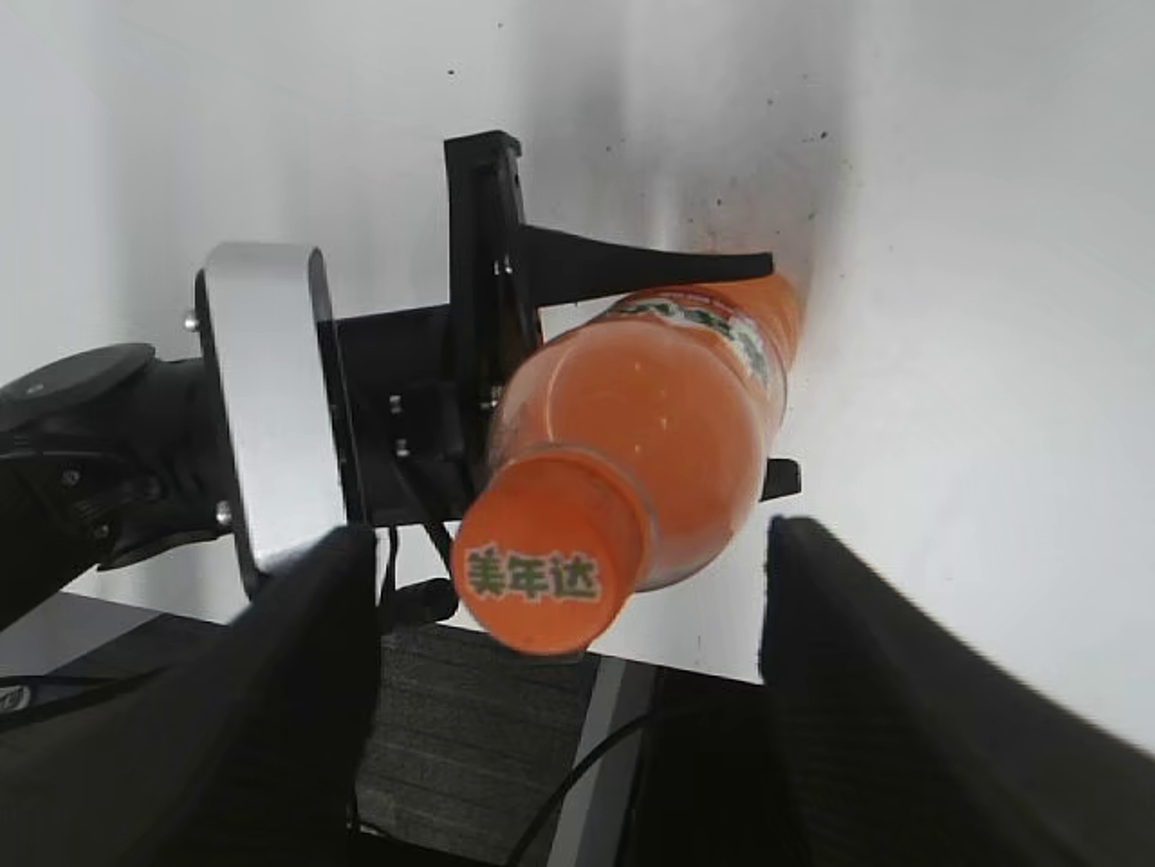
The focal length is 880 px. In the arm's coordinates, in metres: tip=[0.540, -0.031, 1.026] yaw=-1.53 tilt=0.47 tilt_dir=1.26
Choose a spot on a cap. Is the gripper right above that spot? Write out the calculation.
Cap: at (551, 550)
Going straight down, the gripper lands at: (647, 509)
Gap right in the image ≈ -0.010 m
Gap up in the image ≈ -0.003 m
Image right, in the arm's axes = (cos(yaw), sin(yaw)) = (cos(-1.53), sin(-1.53)) = (0.041, -0.999)
Image up, in the arm's axes = (-sin(yaw), cos(yaw)) = (0.999, 0.041)
Move = gap right · image right + gap up · image up = -0.010 · (0.041, -0.999) + (-0.003) · (0.999, 0.041) = (-0.003, 0.010) m
New position = tip + move = (0.540, -0.031) + (-0.003, 0.010) = (0.537, -0.021) m
Length of the move = √((-0.003)² + 0.010²) = 0.010 m
Lined up (within 0.02 m)? 0.010 < 0.02, so yes
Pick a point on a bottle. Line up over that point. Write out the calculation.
Bottle: at (632, 434)
Going straight down, the gripper lands at: (647, 509)
Gap right in the image ≈ -0.010 m
Gap up in the image ≈ 0.006 m
Image right, in the arm's axes = (cos(yaw), sin(yaw)) = (cos(-1.53), sin(-1.53)) = (0.041, -0.999)
Image up, in the arm's axes = (-sin(yaw), cos(yaw)) = (0.999, 0.041)
Move = gap right · image right + gap up · image up = -0.010 · (0.041, -0.999) + 0.006 · (0.999, 0.041) = (0.006, 0.010) m
New position = tip + move = (0.540, -0.031) + (0.006, 0.010) = (0.546, -0.021) m
Length of the move = √(0.006² + 0.010²) = 0.012 m
Lined up before moving (within 0.02 m)? 0.012 < 0.02, so yes
